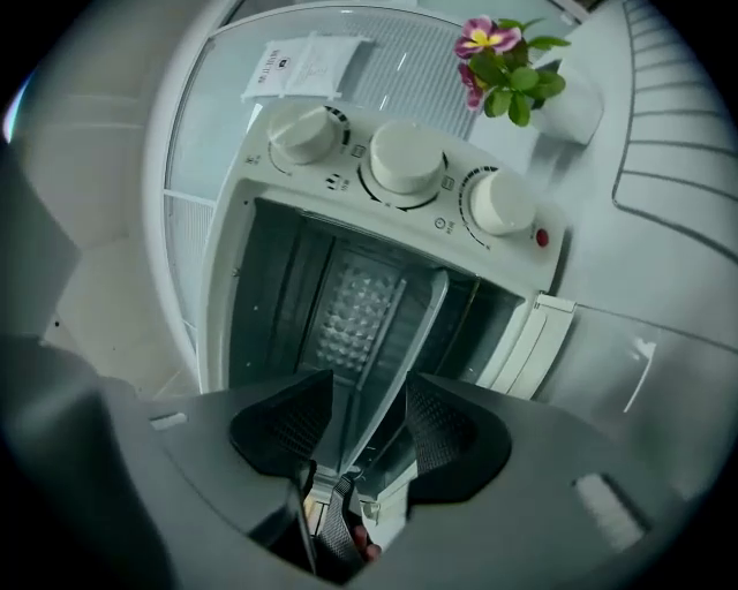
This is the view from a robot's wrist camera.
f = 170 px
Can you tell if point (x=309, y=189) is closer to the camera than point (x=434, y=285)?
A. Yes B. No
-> A. Yes
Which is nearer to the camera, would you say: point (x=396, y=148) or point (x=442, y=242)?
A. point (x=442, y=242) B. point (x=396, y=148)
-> B. point (x=396, y=148)
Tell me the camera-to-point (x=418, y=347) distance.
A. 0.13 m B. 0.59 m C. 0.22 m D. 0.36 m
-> A. 0.13 m
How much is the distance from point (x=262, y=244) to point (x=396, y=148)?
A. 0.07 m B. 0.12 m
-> B. 0.12 m
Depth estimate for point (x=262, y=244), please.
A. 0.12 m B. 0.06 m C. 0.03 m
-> A. 0.12 m
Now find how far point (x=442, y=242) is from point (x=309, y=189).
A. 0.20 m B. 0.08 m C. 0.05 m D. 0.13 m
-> B. 0.08 m
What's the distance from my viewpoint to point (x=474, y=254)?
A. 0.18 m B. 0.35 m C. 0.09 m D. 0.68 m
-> C. 0.09 m
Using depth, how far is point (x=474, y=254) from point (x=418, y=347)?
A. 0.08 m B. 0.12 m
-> A. 0.08 m
